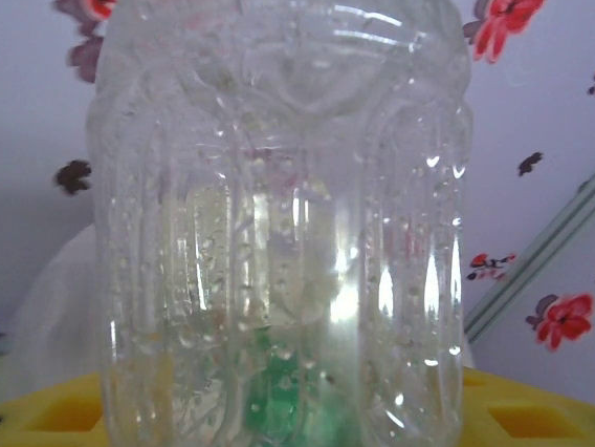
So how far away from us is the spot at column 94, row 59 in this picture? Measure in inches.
Around 13.9 inches
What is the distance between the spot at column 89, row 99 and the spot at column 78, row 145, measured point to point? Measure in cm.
Around 4.8 centimeters
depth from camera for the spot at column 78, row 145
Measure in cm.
Around 39.0 centimeters
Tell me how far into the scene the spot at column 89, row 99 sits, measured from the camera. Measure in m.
Around 0.370 meters
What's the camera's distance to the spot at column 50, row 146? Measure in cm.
Around 38.2 centimeters
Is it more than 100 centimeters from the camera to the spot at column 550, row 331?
No
